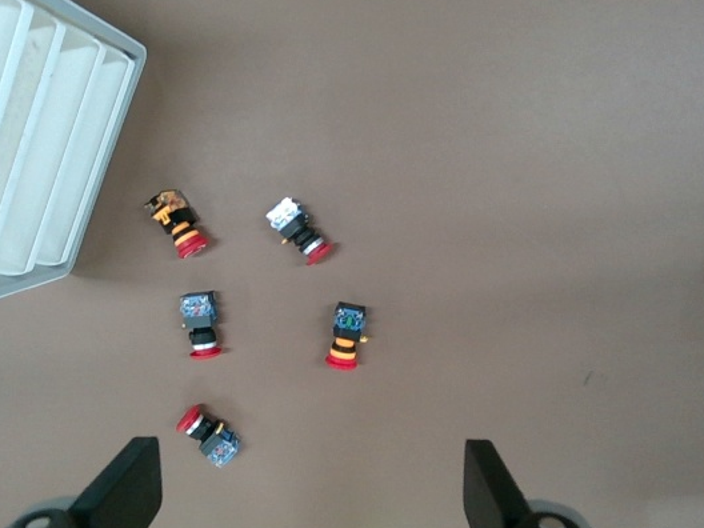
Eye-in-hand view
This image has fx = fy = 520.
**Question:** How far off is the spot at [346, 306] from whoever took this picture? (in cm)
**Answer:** 60.6 cm.

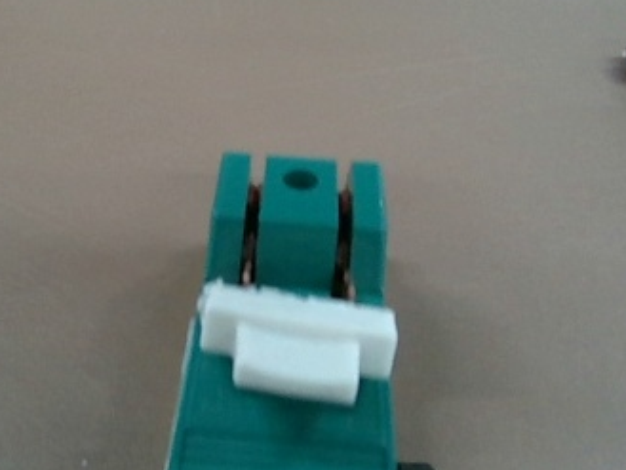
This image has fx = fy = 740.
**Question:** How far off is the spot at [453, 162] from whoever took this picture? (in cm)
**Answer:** 28.2 cm.

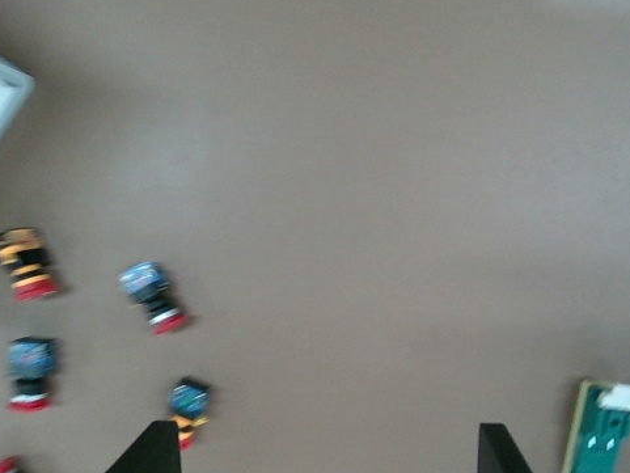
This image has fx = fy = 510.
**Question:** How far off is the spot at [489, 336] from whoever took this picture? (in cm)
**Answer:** 56.9 cm.

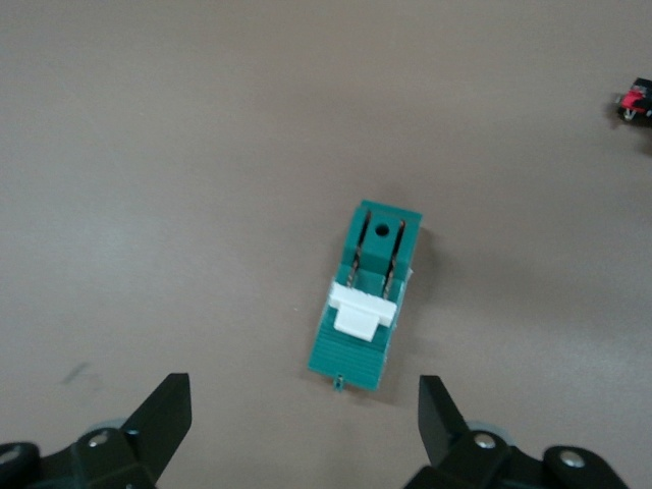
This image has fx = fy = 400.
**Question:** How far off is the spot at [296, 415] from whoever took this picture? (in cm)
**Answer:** 25.1 cm.

